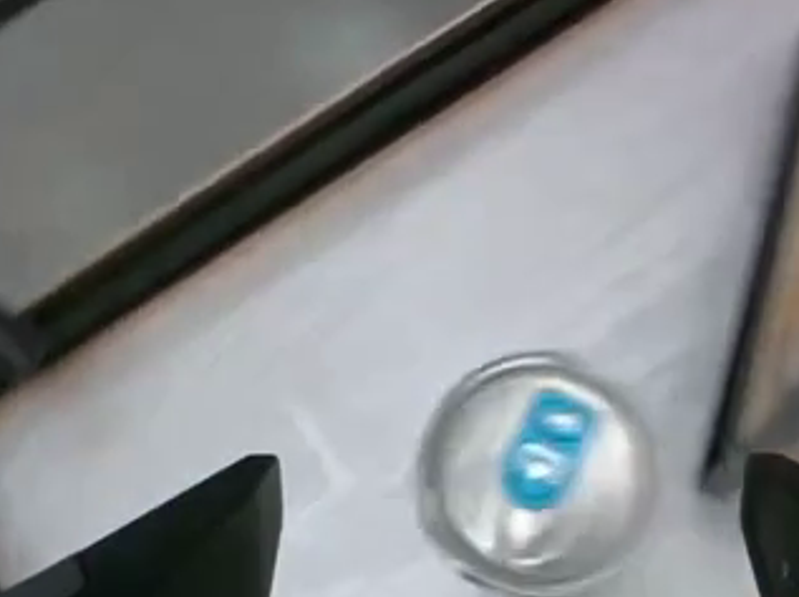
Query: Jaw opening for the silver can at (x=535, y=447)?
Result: Approx. 5.3 centimetres.
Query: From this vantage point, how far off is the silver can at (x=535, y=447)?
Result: Approx. 18.1 centimetres.
